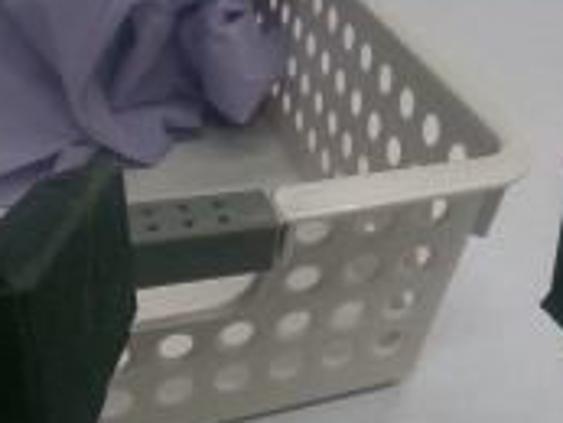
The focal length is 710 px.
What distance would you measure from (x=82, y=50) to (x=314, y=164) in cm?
9.2

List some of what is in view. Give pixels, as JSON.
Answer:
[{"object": "basket", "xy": [385, 167]}]

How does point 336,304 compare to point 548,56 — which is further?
point 548,56

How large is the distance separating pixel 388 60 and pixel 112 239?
0.437ft

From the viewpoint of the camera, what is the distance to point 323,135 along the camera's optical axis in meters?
0.263

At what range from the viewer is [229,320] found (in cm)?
16.3

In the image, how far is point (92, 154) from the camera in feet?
0.919

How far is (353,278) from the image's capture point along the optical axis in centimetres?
16.9

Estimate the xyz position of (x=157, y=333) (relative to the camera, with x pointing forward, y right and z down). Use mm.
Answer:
(159, -28, 28)

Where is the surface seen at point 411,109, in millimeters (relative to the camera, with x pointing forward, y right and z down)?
(202, 37, -29)

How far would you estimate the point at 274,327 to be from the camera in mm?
170

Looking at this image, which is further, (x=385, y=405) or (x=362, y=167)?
(x=362, y=167)

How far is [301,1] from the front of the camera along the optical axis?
10.74 inches

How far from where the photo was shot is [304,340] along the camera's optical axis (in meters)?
0.179

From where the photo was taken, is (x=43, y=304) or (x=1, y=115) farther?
(x=1, y=115)

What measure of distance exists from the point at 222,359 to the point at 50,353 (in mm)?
98

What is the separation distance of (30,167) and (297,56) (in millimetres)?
110

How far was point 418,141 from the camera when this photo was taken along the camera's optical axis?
0.651 feet
